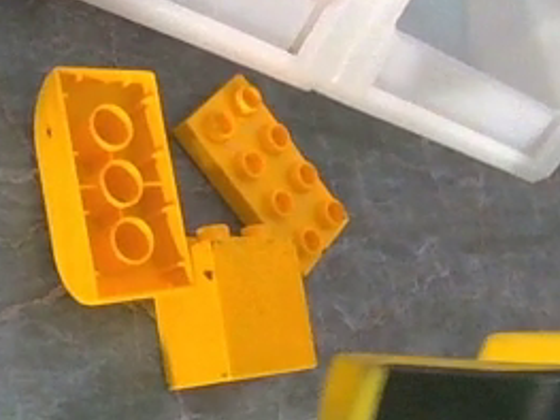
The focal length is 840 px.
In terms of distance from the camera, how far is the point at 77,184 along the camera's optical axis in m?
0.214

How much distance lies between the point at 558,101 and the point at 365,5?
11.3 centimetres

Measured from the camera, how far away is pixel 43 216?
23.1cm

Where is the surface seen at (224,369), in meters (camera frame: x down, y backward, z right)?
(0.042, -0.221, -0.015)

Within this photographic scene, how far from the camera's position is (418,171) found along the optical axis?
34.1cm

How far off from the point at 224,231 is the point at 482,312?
5.93 inches

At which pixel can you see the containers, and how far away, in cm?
(544, 47), 34.8 cm

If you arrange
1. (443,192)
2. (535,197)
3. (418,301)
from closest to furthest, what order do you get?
(418,301) → (443,192) → (535,197)

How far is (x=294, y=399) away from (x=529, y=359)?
0.073 meters

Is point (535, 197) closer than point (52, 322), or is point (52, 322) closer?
point (52, 322)

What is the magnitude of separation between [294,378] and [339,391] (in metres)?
0.091

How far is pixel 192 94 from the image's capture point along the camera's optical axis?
27.6 cm

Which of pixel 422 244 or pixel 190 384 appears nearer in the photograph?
pixel 190 384

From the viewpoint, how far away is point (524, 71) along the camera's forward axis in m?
0.353

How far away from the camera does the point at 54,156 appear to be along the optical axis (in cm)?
22.1

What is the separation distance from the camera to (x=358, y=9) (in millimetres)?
261

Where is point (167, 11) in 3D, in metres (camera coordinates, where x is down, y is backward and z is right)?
(-0.056, -0.236, -0.032)

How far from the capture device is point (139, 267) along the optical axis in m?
0.222
